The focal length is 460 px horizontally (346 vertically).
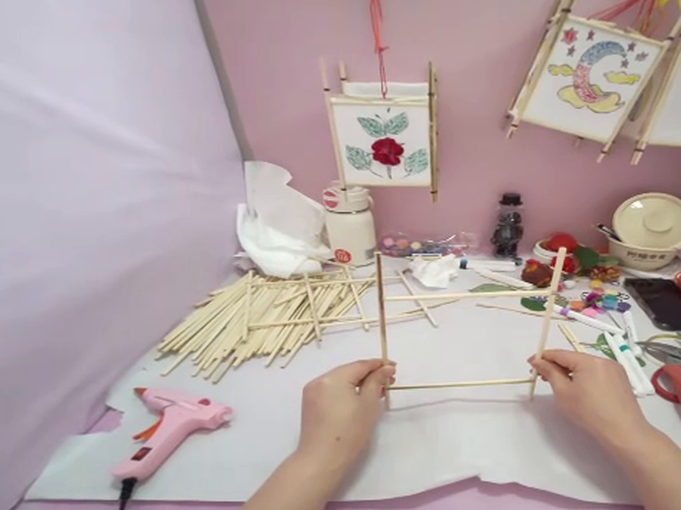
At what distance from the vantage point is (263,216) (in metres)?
0.873

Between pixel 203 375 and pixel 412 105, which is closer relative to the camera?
pixel 203 375

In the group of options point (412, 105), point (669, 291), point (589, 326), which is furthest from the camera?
point (669, 291)

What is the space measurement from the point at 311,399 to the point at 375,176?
445 millimetres

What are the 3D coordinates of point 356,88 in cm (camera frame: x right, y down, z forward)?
(3.4, -32.5, 75.8)

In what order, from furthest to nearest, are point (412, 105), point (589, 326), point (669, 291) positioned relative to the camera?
point (669, 291), point (412, 105), point (589, 326)

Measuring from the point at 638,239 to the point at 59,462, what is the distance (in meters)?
0.845

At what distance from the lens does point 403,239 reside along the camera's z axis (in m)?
0.883

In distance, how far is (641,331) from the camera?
534 mm

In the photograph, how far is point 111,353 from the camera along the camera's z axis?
22.22 inches

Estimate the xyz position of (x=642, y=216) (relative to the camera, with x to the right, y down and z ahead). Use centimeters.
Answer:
(50.6, -9.1, 70.3)

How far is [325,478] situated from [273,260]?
1.711ft

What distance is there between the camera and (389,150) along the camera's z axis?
2.191ft

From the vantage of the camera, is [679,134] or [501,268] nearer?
[679,134]

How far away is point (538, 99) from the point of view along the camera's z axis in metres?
0.588

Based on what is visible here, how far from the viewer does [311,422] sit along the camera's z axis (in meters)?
0.374

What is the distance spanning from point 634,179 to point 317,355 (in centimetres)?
65.6

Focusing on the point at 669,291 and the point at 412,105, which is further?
the point at 669,291

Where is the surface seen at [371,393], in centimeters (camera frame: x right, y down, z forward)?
(2.6, 16.5, 39.8)

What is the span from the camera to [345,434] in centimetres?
35.8

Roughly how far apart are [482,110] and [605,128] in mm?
228

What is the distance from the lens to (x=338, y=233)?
842mm

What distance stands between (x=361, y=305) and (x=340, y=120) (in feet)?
1.095
